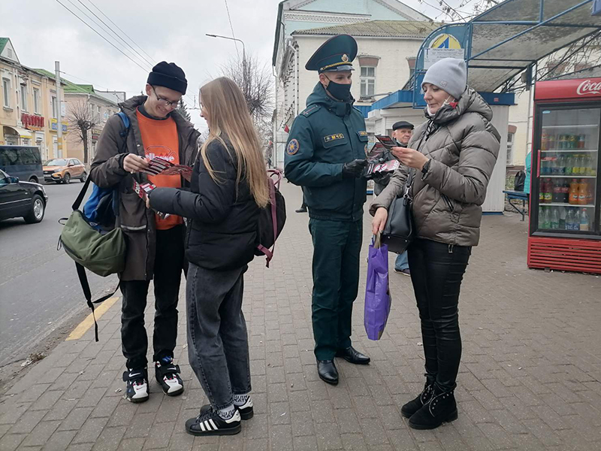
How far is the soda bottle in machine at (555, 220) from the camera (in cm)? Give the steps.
Endpoints: (554, 208), (554, 229)
True span ≈ 30.8 cm
Span in the image = 229 − 208 = 21 px
Focal length ≈ 470 px
Distance from the camera = focal length × true span / span in the image = 470 × 30.8 / 21 = 689.3 cm
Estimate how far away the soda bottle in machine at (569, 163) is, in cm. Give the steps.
Endpoints: (571, 154), (568, 175)
True span ≈ 29.4 cm
Span in the image = √((571 − 568)² + (175 − 154)²) = 21 px
Distance from the camera = focal length × true span / span in the image = 470 × 29.4 / 21 = 658.0 cm
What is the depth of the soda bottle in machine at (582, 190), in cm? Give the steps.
Endpoints: (584, 179), (583, 204)
True span ≈ 34.8 cm
Span in the image = √((584 − 583)² + (204 − 179)²) = 25 px
Distance from the camera = focal length × true span / span in the image = 470 × 34.8 / 25 = 654.2 cm
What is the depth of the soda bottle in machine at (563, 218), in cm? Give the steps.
Endpoints: (564, 207), (561, 230)
True span ≈ 32.8 cm
Span in the image = √((564 − 561)² + (230 − 207)²) = 23 px
Distance from the camera = focal length × true span / span in the image = 470 × 32.8 / 23 = 670.3 cm
